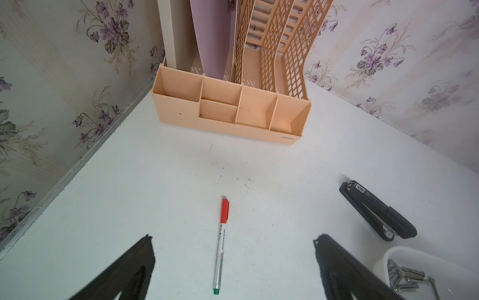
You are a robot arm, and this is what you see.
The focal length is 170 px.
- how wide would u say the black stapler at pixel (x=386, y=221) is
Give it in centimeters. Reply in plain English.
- 5.6 centimeters wide.
